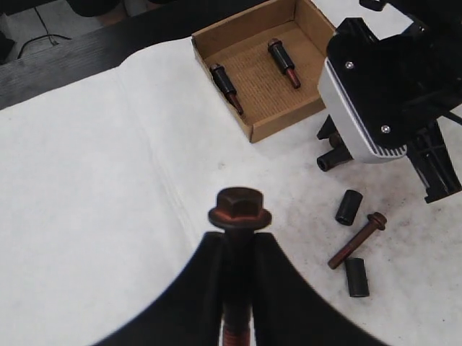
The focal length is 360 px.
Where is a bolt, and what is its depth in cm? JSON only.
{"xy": [377, 221], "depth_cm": 36.0}
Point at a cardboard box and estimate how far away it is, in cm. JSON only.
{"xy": [234, 42], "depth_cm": 48.1}
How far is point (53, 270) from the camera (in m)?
0.36
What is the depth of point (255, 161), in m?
0.41
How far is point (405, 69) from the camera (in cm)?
24.5
